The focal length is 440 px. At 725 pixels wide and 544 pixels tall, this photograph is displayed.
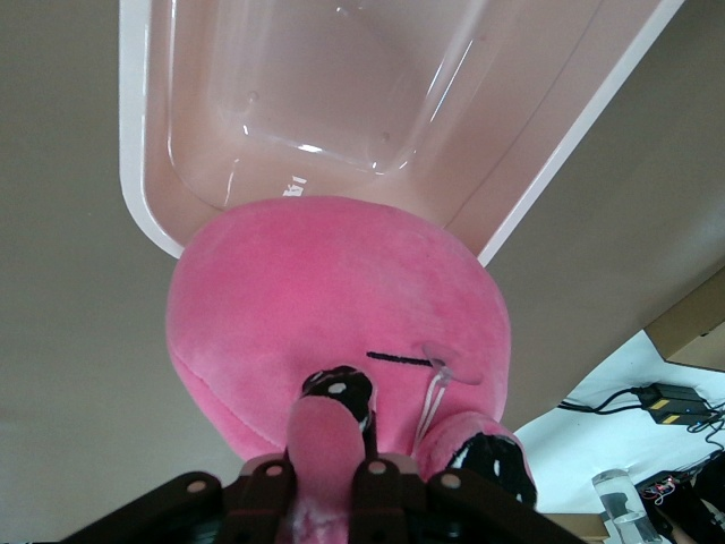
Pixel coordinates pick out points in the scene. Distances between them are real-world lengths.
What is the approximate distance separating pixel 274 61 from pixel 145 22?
0.158 meters

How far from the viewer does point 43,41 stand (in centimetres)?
30.4

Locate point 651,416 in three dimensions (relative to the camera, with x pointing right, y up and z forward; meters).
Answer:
(0.546, -0.272, 0.827)

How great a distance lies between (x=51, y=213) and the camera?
39.7 cm

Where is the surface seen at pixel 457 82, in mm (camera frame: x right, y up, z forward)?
(74, 155, 353)

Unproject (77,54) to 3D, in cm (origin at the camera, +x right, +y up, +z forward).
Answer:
(-20.7, 15.7, 31.2)

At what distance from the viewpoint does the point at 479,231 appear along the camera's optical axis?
0.304 m

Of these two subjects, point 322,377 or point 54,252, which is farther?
point 54,252

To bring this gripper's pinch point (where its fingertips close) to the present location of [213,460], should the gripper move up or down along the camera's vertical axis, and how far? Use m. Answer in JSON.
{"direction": "down", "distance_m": 0.273}

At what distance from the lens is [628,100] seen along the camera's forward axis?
0.388m

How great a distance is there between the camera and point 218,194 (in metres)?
0.311

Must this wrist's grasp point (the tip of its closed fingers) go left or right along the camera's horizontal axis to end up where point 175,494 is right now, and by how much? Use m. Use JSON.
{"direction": "left", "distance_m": 0.035}

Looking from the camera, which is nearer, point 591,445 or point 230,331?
point 230,331

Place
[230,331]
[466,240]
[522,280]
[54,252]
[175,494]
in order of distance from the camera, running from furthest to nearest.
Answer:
1. [522,280]
2. [54,252]
3. [466,240]
4. [230,331]
5. [175,494]

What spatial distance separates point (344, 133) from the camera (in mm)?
373

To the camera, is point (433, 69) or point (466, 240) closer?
point (466, 240)

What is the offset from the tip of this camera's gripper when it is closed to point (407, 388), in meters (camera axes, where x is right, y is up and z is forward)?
(0.027, 0.015, 0.010)

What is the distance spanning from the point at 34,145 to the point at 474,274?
0.363 m

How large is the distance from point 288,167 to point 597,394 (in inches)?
27.67

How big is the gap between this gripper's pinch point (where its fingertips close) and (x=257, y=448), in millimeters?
32

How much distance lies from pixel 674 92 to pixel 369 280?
0.370m

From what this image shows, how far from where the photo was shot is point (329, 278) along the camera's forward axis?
19.8 cm

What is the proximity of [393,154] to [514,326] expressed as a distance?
1.088 feet

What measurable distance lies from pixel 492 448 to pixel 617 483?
119.1 centimetres

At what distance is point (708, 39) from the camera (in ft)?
1.178

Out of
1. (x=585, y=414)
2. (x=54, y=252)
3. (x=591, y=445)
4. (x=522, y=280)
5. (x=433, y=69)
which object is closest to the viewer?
(x=433, y=69)

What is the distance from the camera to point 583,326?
62.4cm
